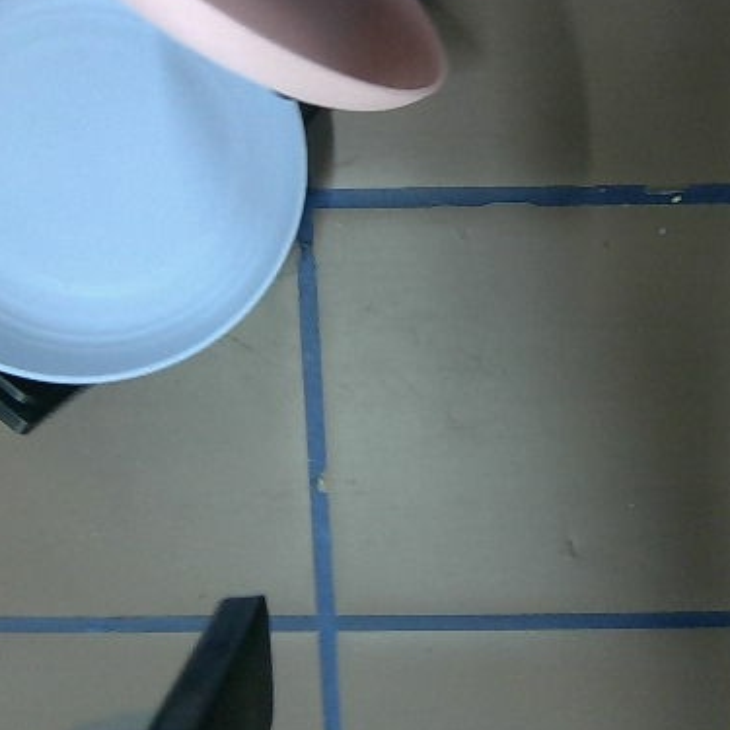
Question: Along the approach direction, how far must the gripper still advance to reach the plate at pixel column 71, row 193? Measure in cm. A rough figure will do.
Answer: Looking down the gripper's axis, the fingertips are behind the plate at pixel column 71, row 193 by 28 cm.

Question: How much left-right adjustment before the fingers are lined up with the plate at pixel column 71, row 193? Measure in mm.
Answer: The TCP must translate sideways to align with the plate at pixel column 71, row 193, by 206 mm left.

